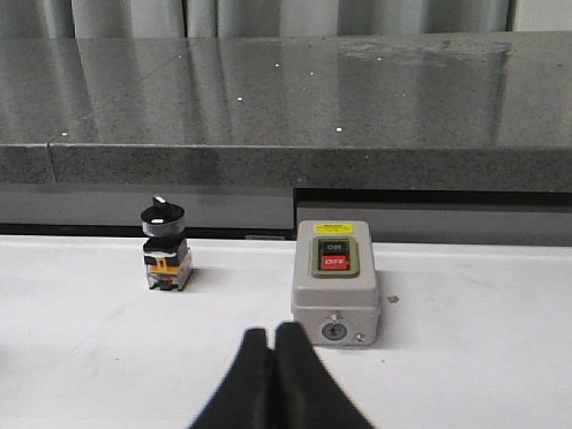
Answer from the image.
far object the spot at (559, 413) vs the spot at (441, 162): The spot at (441, 162)
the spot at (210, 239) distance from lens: 54 cm
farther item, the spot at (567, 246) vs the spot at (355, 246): The spot at (567, 246)
